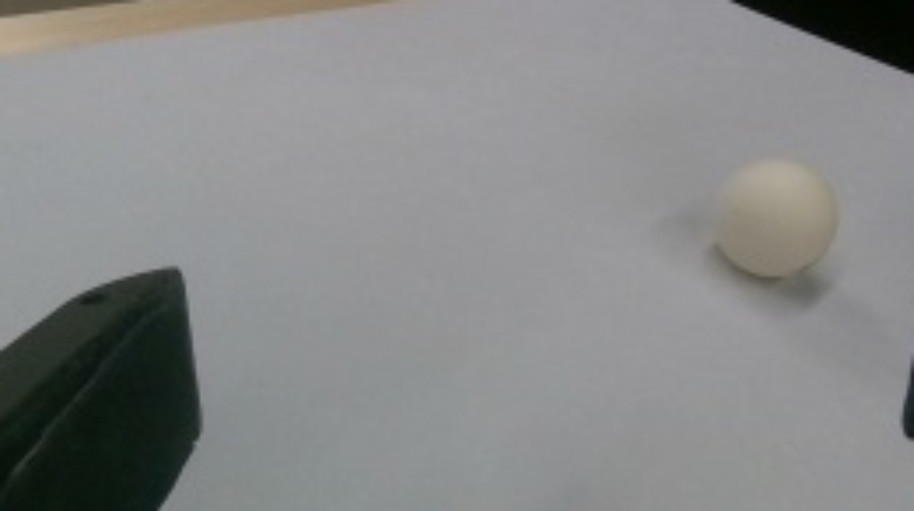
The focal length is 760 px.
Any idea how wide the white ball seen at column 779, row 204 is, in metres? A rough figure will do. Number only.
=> 0.04
